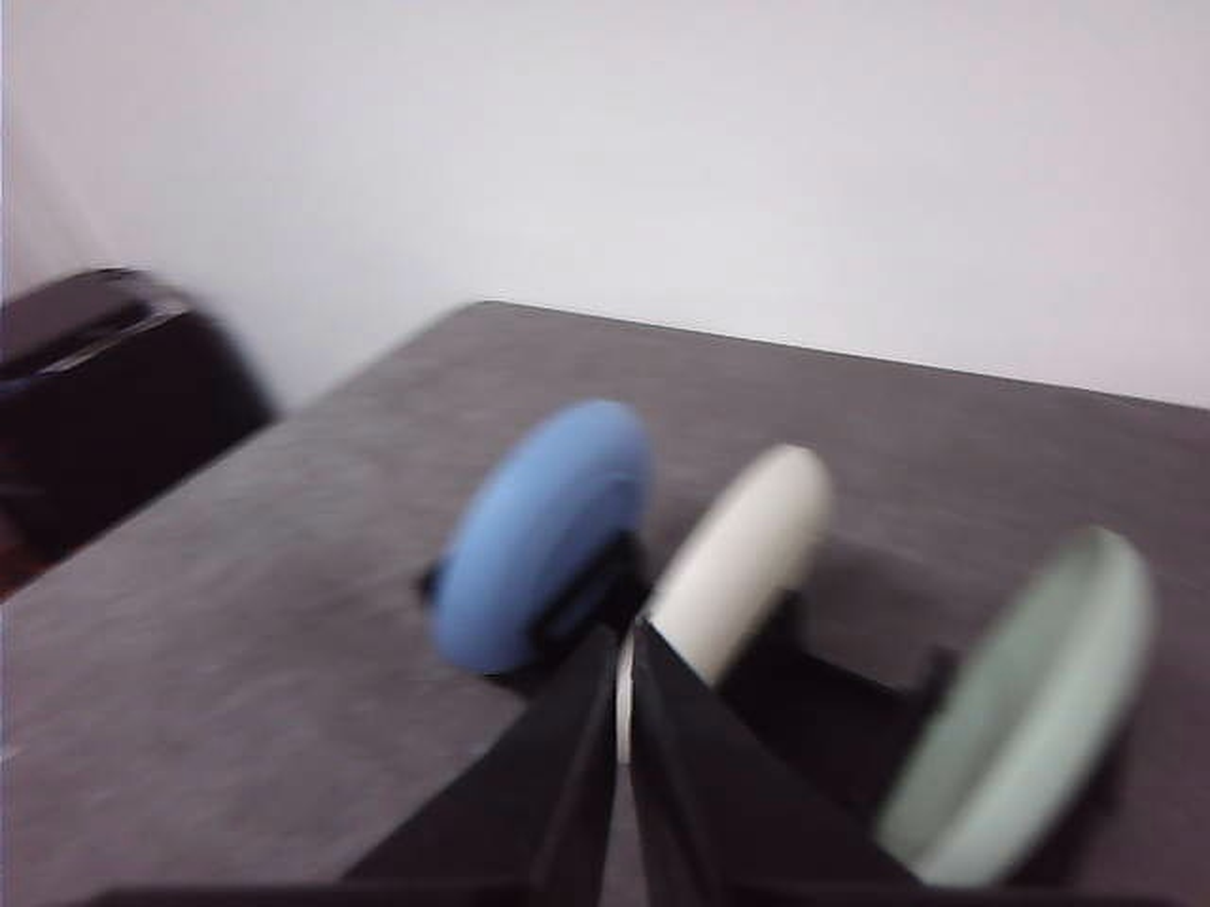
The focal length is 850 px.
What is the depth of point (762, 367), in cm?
86.7
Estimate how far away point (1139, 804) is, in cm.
43.6
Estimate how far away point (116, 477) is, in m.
1.677
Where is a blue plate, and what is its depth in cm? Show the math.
Location: (570, 490)
Endpoints: (443, 655), (632, 412)
Apparent span = sqrt((632 - 443)^2 + (655 - 412)^2) = 308 px
True span ≈ 18.9 cm
Distance = focal length * true span / apparent span = 850 * 18.9 / 308 = 52.2 cm
